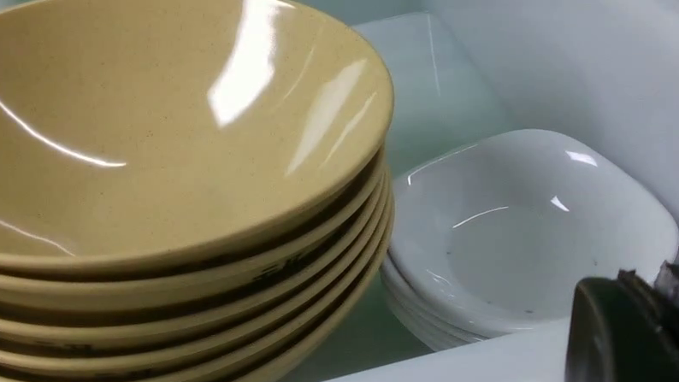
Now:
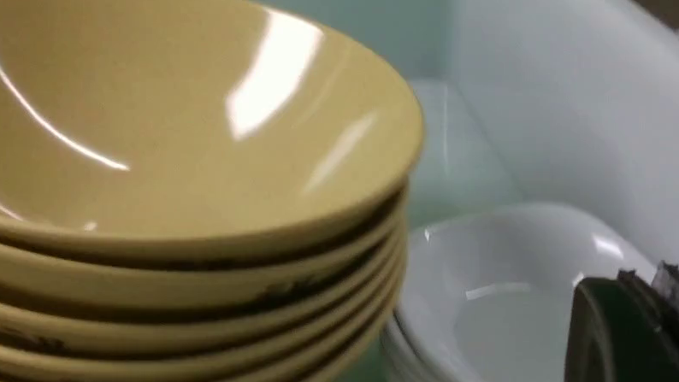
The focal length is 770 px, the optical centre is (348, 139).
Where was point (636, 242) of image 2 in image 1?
[614, 157]
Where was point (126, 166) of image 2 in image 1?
[124, 162]
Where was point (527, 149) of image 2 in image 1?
[510, 77]
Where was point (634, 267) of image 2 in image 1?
[611, 186]
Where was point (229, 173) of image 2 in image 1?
[223, 154]
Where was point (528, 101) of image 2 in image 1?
[505, 31]
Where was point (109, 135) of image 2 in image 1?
[107, 134]
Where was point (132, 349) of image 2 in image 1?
[151, 342]
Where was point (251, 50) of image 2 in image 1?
[227, 34]
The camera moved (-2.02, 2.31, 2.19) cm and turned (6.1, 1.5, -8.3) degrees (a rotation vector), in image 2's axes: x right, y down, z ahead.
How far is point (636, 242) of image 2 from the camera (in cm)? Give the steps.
Same point in image 1: (614, 157)
Lens distortion: small
Corrected for the turn = (614, 157) rotated by (-6.1, -1.5, 8.3) degrees = (583, 276)
Shift in x = 583 - 636 = -53 px
Pixels from centre = 583 - 348 = 235 px
Depth = (focal length * move right - pixels from centre * move ahead) / shift = (770 * (-2.02) - 235 * 2.19) / (-53) = (-1555.4 - 514.65) / (-53) = -2070.05 / (-53) = 39.1 cm
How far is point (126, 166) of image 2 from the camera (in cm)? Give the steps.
Same point in image 1: (124, 162)
Lens distortion: small
Corrected for the turn = (124, 162) rotated by (-6.1, -1.5, 8.3) degrees = (93, 210)
Shift in y = 210 - 166 = 44 px
Pixels from centre = 210 - 139 = 71 px
Depth = (focal length * move down - pixels from centre * move ahead) / shift = (770 * 2.31 - 71 * 2.19) / 44 = (1778.7 - 155.49) / 44 = 1623.21 / 44 = 36.9 cm
